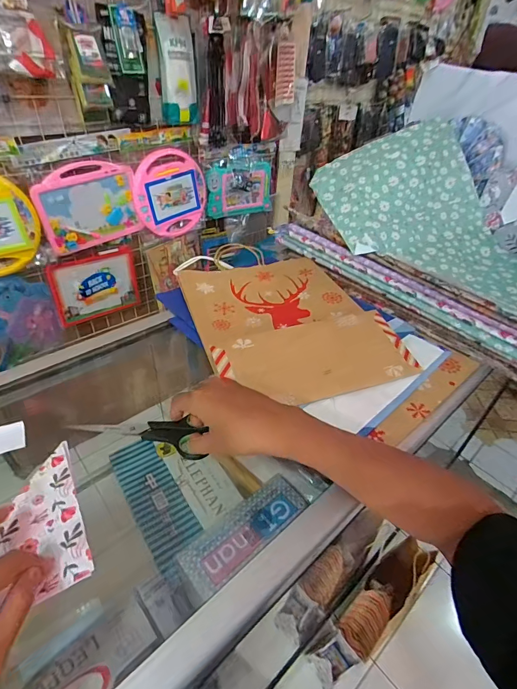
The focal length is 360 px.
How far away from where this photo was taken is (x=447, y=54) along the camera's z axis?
1858 millimetres

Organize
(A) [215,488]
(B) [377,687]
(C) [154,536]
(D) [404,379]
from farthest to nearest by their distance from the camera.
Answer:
(B) [377,687], (A) [215,488], (C) [154,536], (D) [404,379]

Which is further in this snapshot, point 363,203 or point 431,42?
point 431,42

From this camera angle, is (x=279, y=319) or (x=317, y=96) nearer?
(x=279, y=319)

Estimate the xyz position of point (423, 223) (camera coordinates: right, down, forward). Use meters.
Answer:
(0.289, -0.212, 0.632)

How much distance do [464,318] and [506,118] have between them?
1.200ft

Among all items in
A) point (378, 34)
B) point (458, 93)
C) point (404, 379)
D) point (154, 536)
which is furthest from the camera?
point (378, 34)

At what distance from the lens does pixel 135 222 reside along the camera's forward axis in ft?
3.96

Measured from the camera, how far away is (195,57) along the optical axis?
1.01m

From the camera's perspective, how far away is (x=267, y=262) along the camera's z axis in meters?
0.71

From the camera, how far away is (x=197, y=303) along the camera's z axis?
1.838 ft

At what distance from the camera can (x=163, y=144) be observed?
115.4 cm

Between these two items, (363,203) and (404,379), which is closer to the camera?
(404,379)

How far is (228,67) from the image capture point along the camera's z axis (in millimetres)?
1071

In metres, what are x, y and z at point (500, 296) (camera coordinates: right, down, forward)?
(0.379, -0.075, 0.565)

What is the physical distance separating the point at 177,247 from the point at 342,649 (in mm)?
1382

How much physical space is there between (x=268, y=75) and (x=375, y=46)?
75.0cm

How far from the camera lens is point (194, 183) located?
4.112ft

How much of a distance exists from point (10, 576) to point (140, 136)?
3.816 feet

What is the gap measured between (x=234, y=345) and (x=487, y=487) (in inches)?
63.95

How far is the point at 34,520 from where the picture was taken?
0.31 metres

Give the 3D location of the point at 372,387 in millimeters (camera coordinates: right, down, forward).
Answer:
(141, 53, 445)

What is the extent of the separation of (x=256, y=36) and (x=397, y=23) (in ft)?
2.86
